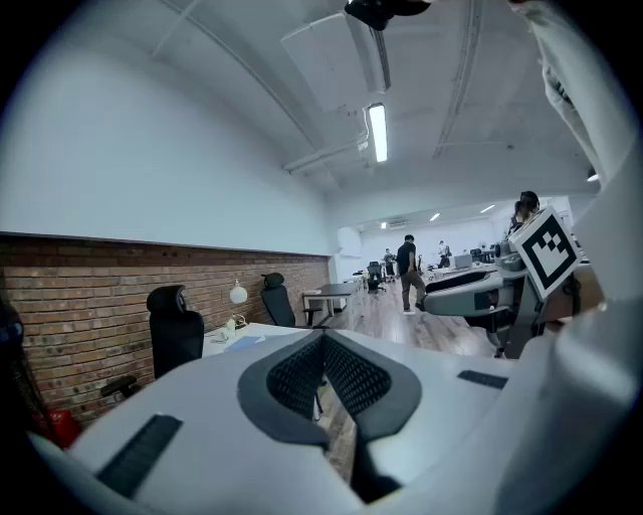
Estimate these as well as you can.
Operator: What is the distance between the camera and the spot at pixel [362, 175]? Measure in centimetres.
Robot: 331.4 centimetres
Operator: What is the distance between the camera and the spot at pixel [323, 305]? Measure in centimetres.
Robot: 308.2 centimetres
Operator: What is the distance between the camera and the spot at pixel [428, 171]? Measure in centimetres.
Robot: 277.3 centimetres
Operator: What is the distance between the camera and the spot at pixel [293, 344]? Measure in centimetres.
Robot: 8.5 centimetres
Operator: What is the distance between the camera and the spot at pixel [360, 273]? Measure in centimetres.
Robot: 548.4 centimetres
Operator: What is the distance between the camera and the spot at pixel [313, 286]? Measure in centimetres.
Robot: 283.1 centimetres
